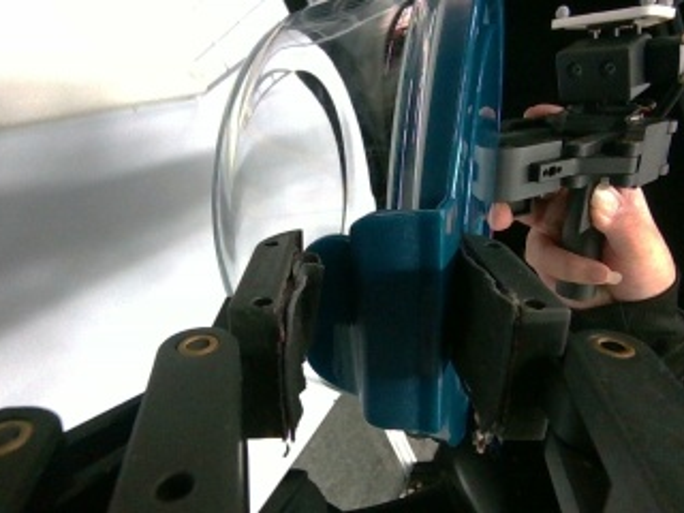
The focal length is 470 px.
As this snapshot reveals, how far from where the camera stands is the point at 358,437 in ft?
4.606

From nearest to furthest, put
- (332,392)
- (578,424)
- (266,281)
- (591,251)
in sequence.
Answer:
1. (578,424)
2. (266,281)
3. (591,251)
4. (332,392)

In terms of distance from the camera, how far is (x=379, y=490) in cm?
141.7

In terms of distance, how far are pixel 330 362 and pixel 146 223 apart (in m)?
0.199

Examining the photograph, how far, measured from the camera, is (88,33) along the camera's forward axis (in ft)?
0.861

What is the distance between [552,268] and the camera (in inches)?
11.64

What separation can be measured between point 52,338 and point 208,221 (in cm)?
12.5

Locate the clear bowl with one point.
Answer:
(278, 193)

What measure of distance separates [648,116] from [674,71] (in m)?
0.023

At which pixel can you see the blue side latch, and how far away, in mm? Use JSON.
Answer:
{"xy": [396, 311], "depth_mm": 98}

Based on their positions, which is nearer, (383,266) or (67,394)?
(383,266)

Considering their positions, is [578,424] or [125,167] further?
[125,167]

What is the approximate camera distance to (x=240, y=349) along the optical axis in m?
0.076

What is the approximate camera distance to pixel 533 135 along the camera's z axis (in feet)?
0.768

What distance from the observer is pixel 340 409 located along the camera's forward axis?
4.509ft

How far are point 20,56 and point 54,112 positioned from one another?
1.18 inches

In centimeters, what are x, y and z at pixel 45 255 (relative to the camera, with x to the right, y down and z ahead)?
(-14.6, -0.1, 22.6)

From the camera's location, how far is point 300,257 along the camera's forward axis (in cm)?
10.2

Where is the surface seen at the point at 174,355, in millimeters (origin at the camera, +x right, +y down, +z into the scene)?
(-25, 15, 69)
